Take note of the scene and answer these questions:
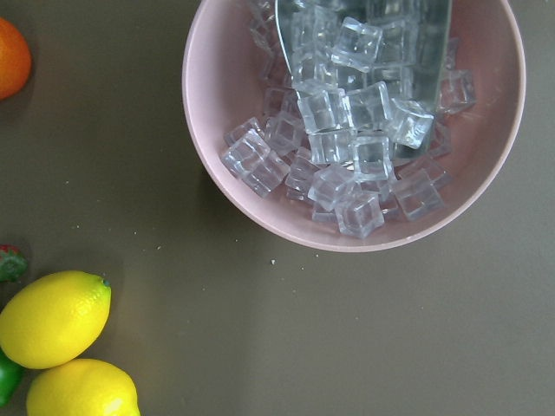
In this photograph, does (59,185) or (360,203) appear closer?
(360,203)

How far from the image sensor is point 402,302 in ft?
1.099

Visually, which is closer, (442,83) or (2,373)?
(442,83)

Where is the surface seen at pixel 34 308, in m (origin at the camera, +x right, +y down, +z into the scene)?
(-0.179, 0.075, 0.294)

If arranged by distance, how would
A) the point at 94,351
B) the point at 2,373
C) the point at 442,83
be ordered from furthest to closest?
the point at 94,351 > the point at 2,373 > the point at 442,83

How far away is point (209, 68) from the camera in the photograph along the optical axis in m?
0.260

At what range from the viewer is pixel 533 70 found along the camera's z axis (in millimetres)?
322

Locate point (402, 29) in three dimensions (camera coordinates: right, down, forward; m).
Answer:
(0.074, -0.105, 0.237)

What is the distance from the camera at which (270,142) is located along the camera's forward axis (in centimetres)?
27.5

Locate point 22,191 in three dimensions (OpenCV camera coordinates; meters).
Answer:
(-0.224, -0.014, 0.349)

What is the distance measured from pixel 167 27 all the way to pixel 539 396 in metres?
0.438

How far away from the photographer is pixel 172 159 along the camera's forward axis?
1.119ft

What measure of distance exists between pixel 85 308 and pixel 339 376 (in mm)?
212

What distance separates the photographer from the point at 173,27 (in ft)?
1.104

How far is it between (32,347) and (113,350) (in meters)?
0.074

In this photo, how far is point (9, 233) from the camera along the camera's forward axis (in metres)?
0.351

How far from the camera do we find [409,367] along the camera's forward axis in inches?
13.26

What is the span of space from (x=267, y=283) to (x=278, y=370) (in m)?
0.075

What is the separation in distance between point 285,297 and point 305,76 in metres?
0.183

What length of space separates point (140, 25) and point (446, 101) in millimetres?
253

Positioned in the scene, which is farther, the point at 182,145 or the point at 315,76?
the point at 182,145

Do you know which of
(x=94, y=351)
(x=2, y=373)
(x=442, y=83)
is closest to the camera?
(x=442, y=83)

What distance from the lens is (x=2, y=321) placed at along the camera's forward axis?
11.72 inches
